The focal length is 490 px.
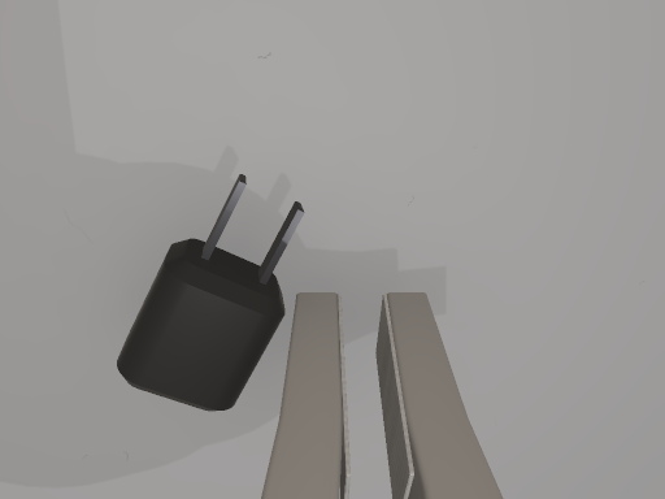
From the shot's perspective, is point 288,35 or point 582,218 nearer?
point 288,35

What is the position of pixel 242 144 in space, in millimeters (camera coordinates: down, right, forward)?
(-22, -19, 104)

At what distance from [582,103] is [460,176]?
33 millimetres

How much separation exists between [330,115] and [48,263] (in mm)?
69

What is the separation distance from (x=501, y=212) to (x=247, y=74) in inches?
2.68

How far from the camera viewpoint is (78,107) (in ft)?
0.317

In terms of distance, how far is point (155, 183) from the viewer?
104mm

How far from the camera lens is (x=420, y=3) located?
3.97 inches

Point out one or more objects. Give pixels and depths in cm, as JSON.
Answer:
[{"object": "plug", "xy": [207, 319], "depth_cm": 9.4}]

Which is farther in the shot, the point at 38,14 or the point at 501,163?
the point at 501,163

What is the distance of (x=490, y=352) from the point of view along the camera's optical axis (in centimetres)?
13.5

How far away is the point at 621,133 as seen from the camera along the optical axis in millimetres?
119

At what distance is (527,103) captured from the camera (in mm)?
112

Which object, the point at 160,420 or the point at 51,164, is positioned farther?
the point at 160,420

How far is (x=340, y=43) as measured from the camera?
101 millimetres

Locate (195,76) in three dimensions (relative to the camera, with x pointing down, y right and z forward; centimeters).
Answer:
(-3.5, -2.8, 9.8)

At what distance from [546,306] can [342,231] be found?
0.062m

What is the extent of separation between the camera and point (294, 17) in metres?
0.098
